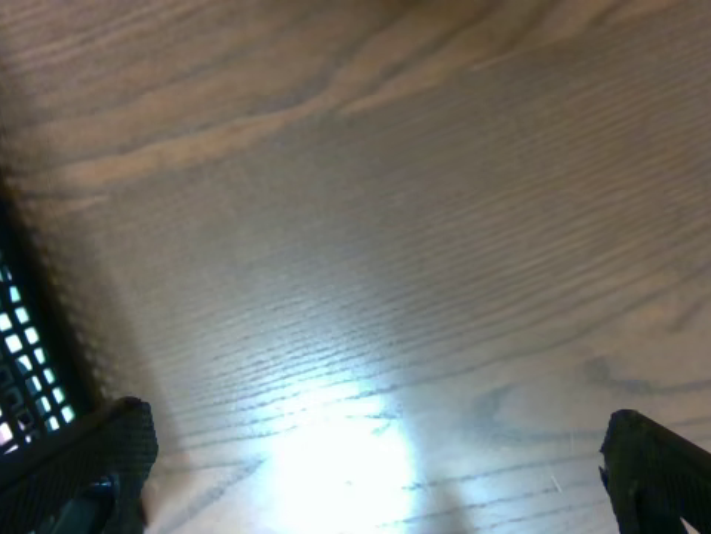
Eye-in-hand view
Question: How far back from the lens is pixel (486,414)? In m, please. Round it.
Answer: Around 0.29 m.

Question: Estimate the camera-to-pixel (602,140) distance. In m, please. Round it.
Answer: Around 0.26 m.

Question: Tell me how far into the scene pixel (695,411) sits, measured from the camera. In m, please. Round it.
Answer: Around 0.28 m.

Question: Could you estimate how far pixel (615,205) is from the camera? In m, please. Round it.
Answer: Around 0.26 m.

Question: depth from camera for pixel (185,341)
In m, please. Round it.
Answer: Around 0.29 m.

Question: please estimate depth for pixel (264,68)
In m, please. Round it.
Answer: Around 0.26 m.

